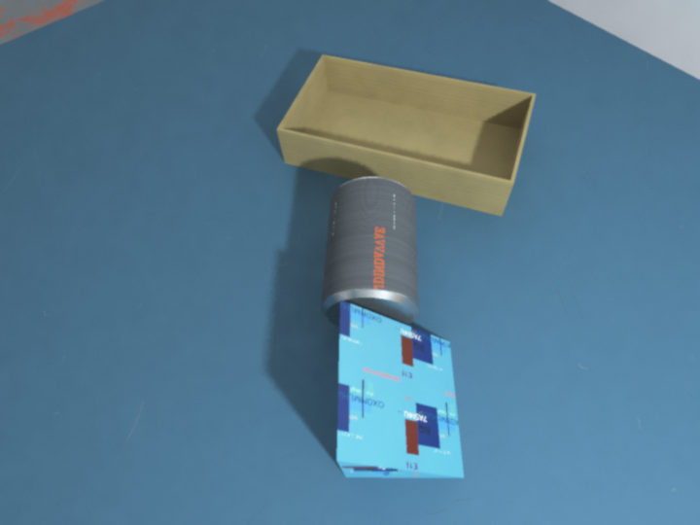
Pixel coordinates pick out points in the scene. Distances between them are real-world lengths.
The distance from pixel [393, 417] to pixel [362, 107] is 14 in.
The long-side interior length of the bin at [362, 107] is 9 in.
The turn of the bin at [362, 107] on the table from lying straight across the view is 20°.
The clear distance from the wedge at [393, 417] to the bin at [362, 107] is 5 in.
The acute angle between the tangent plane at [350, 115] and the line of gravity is 90°.
